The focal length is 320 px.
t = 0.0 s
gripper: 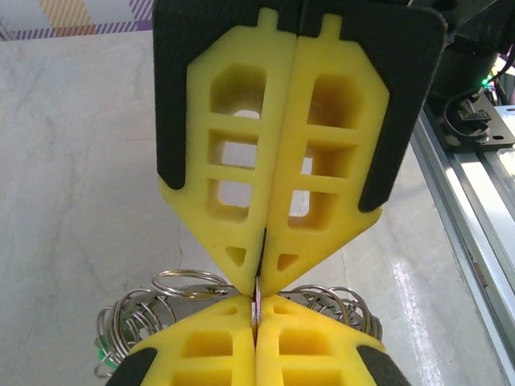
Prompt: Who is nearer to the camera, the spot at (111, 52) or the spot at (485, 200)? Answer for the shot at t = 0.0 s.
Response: the spot at (485, 200)

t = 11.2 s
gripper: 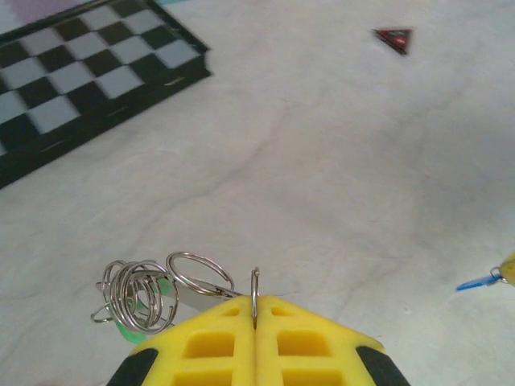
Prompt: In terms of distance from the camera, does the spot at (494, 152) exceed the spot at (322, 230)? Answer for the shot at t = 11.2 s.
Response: yes

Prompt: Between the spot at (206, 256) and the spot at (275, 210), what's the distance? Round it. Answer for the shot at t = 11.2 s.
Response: 0.09 metres

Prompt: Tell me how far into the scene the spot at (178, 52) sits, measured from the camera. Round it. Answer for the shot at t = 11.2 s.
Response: 0.39 metres

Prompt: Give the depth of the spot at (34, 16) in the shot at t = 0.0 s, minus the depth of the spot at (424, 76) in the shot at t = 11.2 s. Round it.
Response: 0.18 metres

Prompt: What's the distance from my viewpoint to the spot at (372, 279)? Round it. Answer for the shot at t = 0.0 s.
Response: 0.26 metres

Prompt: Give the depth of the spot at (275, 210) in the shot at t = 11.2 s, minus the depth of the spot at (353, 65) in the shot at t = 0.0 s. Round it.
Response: 0.28 metres

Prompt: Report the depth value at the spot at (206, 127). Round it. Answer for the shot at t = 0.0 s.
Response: 0.07 metres

